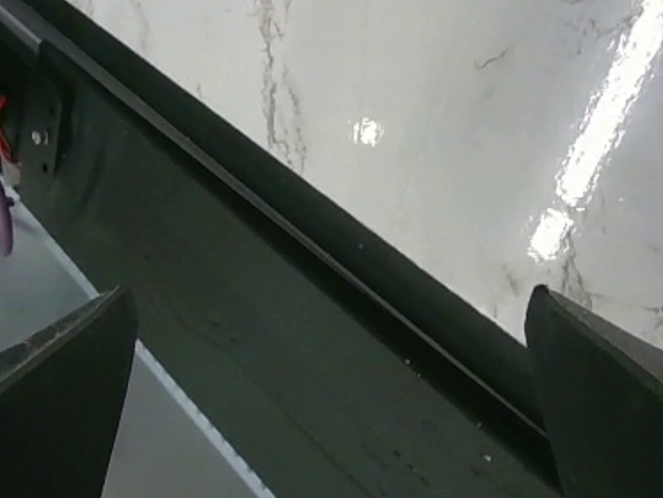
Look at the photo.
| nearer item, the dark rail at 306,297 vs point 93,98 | The dark rail at 306,297. |
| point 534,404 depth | 238 millimeters. |
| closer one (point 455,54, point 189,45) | Point 455,54. |
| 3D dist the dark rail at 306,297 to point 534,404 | 105 millimeters. |
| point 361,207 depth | 270 millimeters. |
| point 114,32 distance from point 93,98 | 43 millimeters. |
